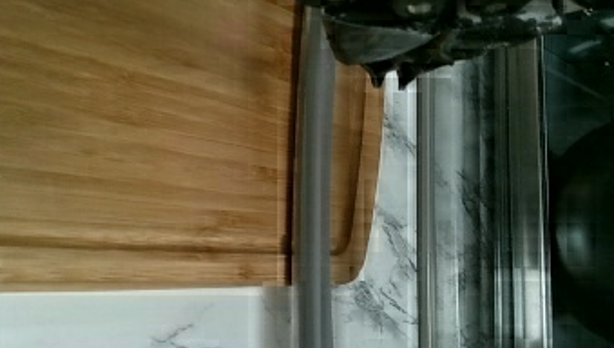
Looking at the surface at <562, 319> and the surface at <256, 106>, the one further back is the surface at <562, 319>.
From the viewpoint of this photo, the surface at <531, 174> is 37.9 centimeters away.
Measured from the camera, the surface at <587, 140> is 39.0 centimeters away.
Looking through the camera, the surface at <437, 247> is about 37.6 centimeters away.
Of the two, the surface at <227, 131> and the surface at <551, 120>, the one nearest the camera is the surface at <227, 131>.
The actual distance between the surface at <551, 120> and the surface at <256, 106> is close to 24.5 centimeters.
